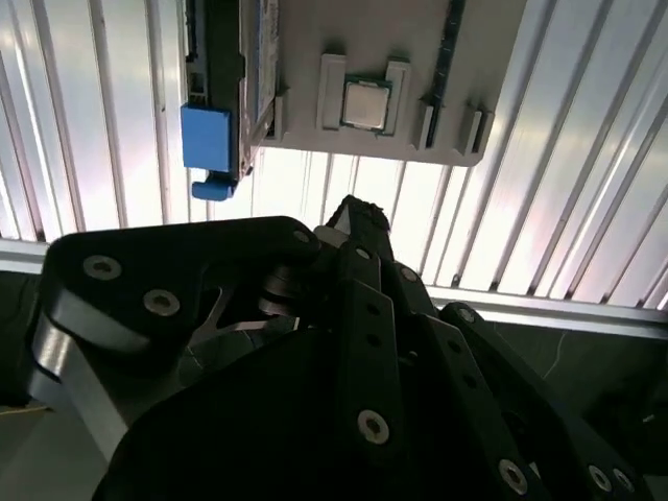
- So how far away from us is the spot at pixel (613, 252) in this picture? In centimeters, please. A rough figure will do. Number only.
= 39
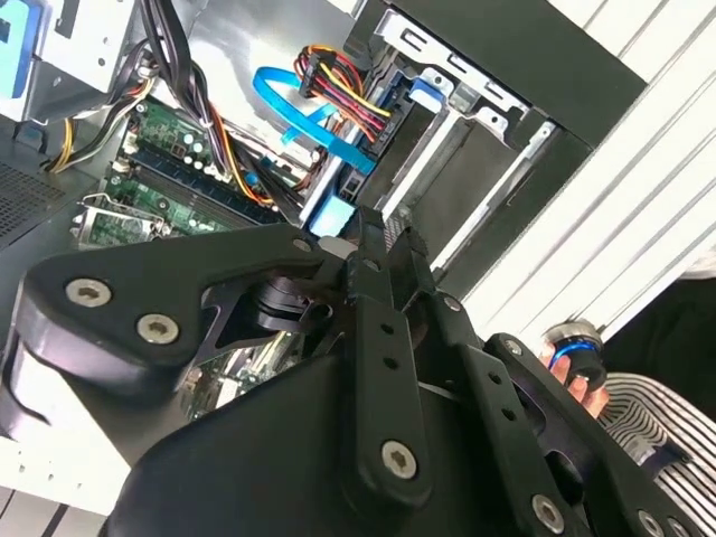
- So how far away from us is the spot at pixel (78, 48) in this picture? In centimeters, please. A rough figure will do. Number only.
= 20
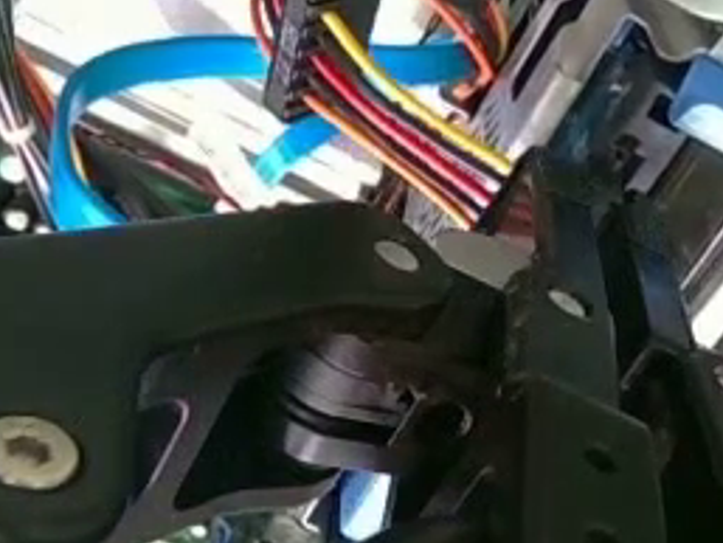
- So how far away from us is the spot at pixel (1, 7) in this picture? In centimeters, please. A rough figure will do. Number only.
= 25
